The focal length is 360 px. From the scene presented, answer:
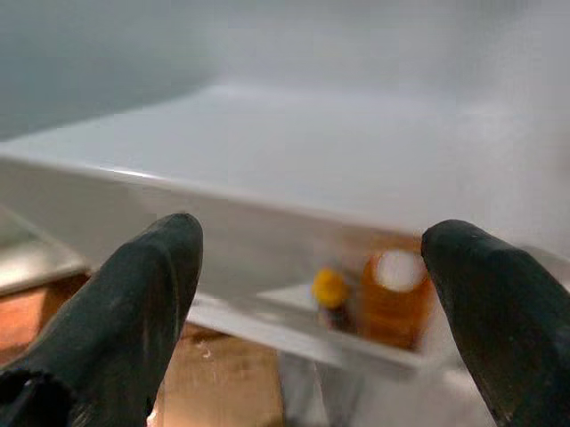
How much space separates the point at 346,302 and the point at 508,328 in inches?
11.17

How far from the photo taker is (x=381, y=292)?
28.1 cm

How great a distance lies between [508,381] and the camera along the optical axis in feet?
0.217

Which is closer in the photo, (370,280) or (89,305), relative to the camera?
(89,305)

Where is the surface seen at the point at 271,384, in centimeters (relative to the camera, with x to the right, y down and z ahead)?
(-2.3, 34.0, 69.5)

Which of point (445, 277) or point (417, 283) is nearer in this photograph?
point (445, 277)

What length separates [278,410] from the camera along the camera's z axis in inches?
26.50

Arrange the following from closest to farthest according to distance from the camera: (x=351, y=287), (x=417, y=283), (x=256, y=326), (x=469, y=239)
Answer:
(x=469, y=239) → (x=417, y=283) → (x=351, y=287) → (x=256, y=326)

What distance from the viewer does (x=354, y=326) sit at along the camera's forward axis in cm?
34.7

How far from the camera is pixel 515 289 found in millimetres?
65

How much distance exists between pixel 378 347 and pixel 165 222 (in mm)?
287

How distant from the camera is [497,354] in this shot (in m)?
0.069

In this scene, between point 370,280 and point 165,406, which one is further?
point 165,406

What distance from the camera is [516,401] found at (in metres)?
0.064

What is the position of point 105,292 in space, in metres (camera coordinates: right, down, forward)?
(-0.030, 0.014, 0.060)

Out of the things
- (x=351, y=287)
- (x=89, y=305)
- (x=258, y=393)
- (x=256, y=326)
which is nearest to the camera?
(x=89, y=305)

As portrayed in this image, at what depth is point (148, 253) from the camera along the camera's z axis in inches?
2.77

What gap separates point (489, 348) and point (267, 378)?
0.702 metres

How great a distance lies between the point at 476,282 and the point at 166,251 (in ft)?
0.214

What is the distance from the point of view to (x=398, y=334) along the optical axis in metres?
0.310

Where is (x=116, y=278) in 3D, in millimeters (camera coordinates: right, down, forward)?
(-29, 12, 63)
